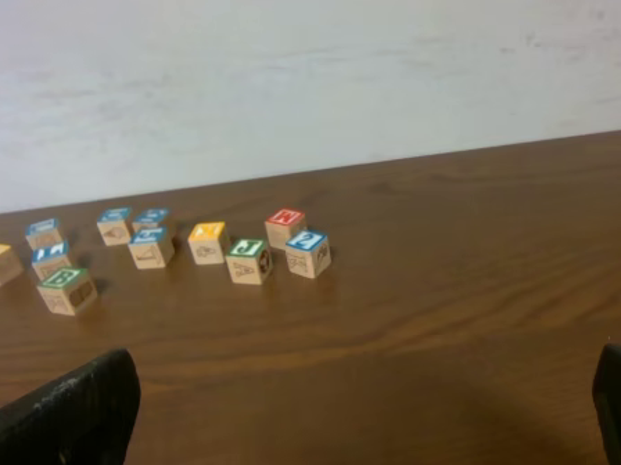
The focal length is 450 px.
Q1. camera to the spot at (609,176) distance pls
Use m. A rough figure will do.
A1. I'd estimate 0.51m.

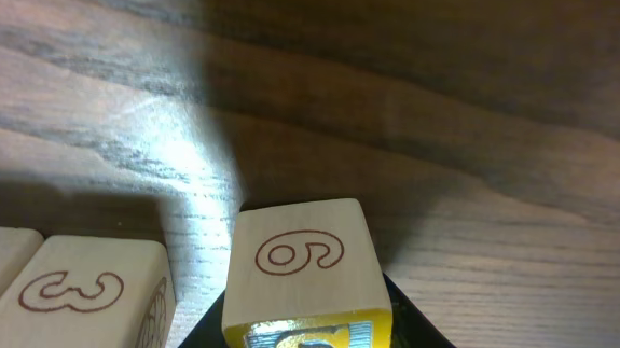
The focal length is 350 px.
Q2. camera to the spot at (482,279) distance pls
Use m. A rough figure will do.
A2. I'd estimate 0.10m.

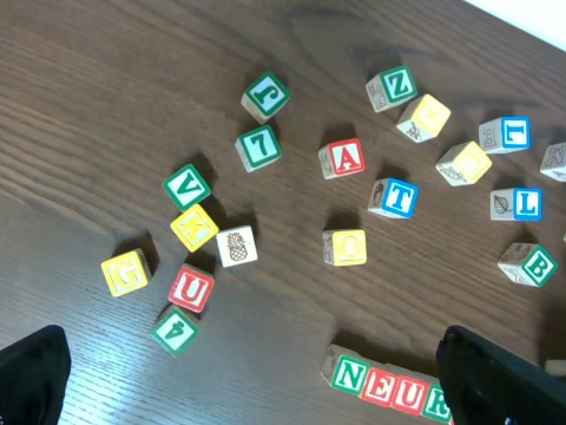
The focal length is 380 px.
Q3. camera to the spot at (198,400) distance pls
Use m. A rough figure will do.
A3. I'd estimate 0.34m.

